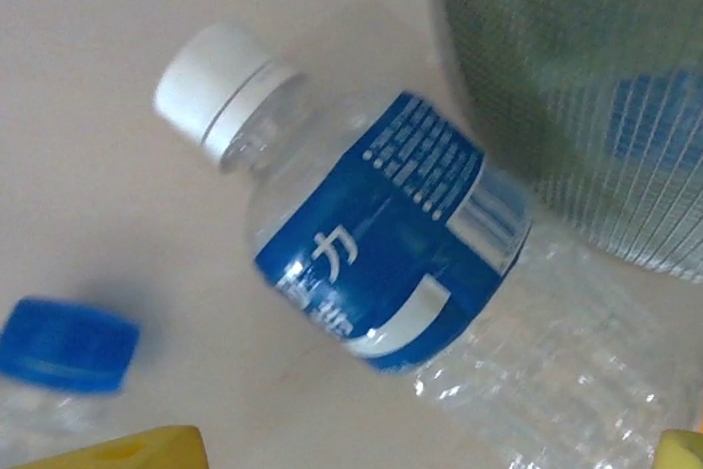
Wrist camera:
(1) Checking: how far is the white cap at x=223, y=72 from my camera right now?
Solution: 11.9 centimetres
(2) Set the gripper width for the blue label at x=392, y=255: how wide is it?
Solution: 4.4 centimetres
(3) How wide do my fingers need to spread to hold the white cap at x=223, y=72?
Solution: 2.8 centimetres
(4) Find the depth of the blue cap at x=58, y=345.
Solution: 12.7 centimetres
